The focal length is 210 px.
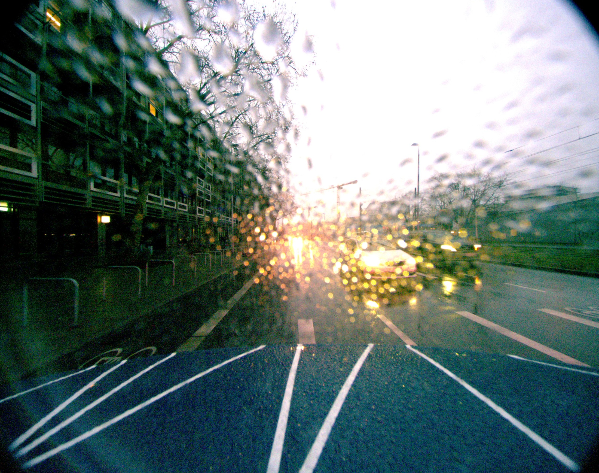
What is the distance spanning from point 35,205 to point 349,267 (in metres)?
15.4

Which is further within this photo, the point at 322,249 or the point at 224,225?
the point at 224,225

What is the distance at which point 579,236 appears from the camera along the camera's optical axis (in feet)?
101

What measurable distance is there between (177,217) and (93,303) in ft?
64.8

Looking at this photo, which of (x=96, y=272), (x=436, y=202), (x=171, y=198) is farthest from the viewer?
(x=436, y=202)

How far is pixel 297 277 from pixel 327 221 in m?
56.3

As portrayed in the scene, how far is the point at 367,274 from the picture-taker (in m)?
6.75

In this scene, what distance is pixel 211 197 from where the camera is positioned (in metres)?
32.7

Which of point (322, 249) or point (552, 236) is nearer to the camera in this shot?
point (322, 249)

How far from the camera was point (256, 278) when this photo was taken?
870 cm

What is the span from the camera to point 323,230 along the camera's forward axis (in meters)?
70.9

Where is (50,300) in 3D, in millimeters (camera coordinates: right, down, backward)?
(-6592, 1624, -5543)

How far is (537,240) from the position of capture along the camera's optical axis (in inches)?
1438

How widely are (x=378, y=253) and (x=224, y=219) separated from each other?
36.3m

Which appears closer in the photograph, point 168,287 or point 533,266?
point 168,287

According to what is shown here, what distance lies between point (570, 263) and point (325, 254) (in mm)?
13367

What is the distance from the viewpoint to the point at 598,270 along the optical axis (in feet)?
25.3

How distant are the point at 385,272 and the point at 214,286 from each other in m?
5.82

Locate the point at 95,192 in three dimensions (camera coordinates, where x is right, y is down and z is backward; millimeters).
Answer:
(-13067, -2949, -13414)

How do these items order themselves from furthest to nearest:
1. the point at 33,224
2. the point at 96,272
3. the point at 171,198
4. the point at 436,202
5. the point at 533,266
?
the point at 436,202
the point at 171,198
the point at 33,224
the point at 96,272
the point at 533,266

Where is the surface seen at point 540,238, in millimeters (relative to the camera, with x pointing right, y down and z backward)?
(41103, -163, -36100)

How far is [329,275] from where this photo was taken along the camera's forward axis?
8729 mm

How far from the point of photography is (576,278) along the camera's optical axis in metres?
6.84
